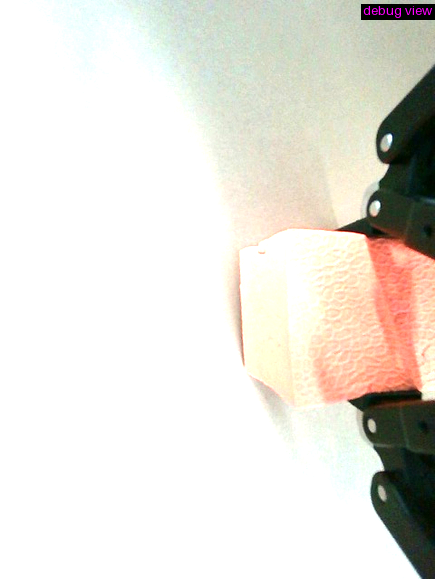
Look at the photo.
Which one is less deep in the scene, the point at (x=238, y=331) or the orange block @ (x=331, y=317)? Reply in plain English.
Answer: In the depth comparison of the point at (x=238, y=331) and the orange block @ (x=331, y=317), the closer one is the orange block @ (x=331, y=317).
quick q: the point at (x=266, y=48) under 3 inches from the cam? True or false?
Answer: False
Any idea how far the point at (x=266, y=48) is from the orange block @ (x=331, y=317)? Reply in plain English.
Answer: A straight line from the point at (x=266, y=48) to the orange block @ (x=331, y=317) would be 5.7 inches long.
